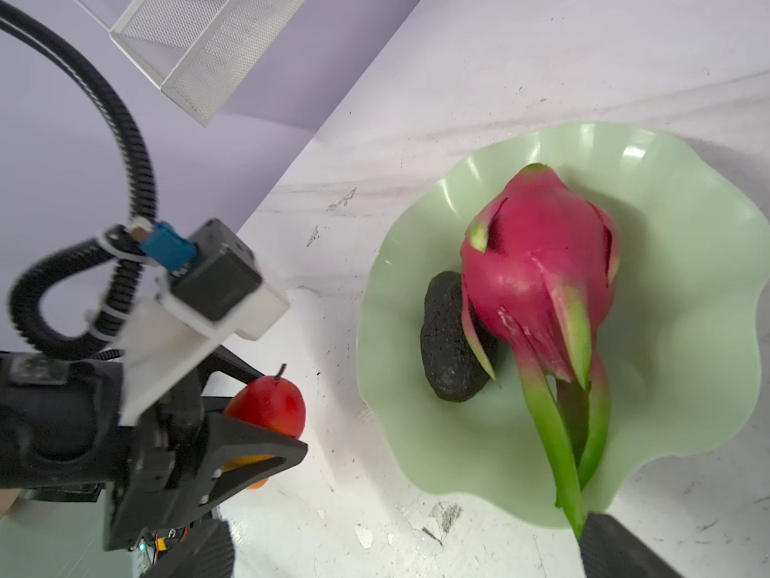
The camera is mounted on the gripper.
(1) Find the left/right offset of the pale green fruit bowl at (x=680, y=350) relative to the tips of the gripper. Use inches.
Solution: 5.3 to the right
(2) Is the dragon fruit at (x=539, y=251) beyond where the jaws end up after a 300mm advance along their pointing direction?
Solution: nope
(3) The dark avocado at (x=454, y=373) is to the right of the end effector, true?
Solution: yep
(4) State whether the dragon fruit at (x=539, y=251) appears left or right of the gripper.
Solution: right
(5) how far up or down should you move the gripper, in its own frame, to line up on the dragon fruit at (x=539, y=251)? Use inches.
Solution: 1.3 up
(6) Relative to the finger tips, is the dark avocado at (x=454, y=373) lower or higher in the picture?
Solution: higher
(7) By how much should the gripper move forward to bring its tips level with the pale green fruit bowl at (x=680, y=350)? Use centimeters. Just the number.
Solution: 9.2
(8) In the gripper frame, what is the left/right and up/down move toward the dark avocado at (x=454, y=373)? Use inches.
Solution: 1.4 to the right, 1.7 down
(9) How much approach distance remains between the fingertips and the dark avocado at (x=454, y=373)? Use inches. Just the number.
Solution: 5.2
